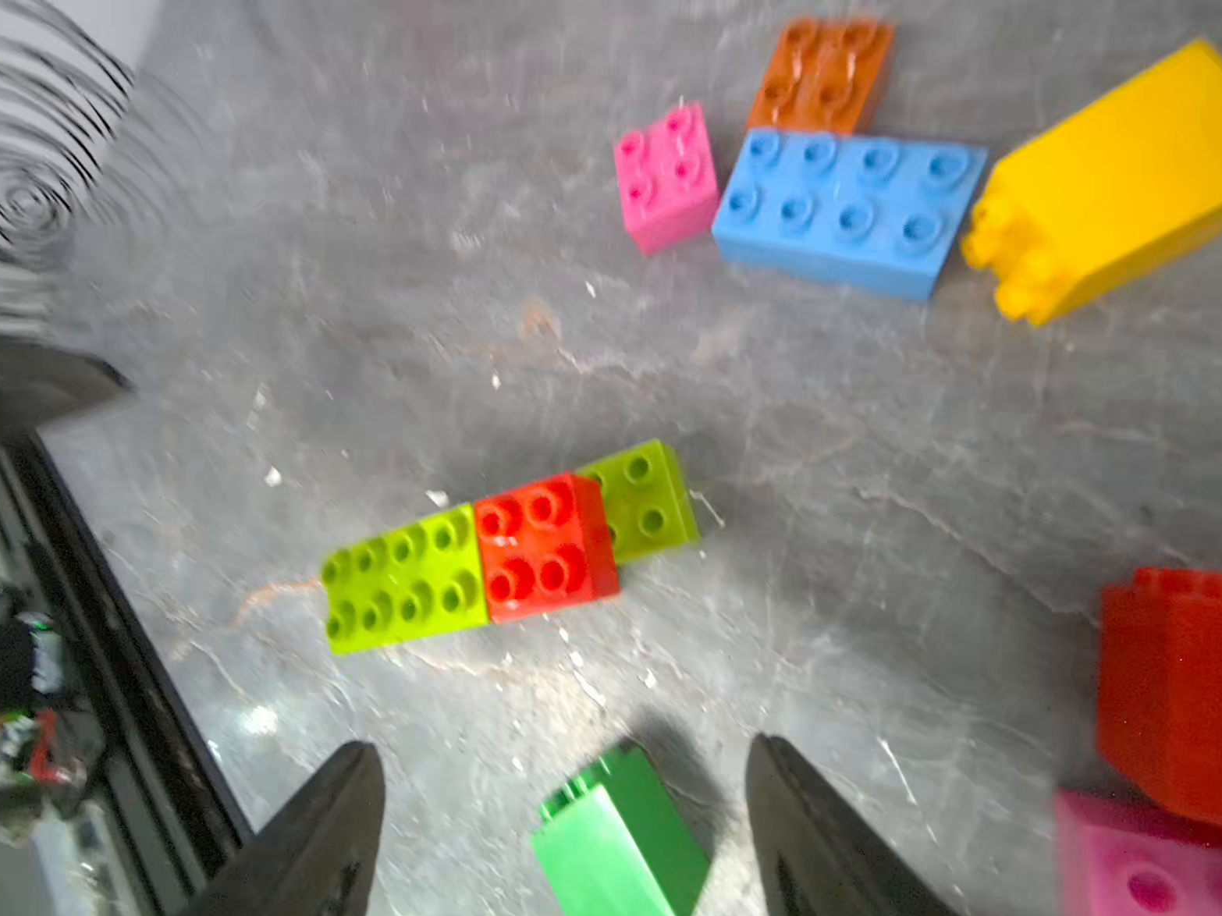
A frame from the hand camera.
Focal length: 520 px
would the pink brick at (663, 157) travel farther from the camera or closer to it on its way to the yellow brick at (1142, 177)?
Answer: Closer.
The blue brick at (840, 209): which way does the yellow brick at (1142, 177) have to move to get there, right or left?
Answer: Left.
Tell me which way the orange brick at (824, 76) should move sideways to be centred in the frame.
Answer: Left.
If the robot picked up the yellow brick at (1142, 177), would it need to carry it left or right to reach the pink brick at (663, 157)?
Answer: Left.
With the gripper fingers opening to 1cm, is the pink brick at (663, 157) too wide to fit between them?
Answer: Yes.
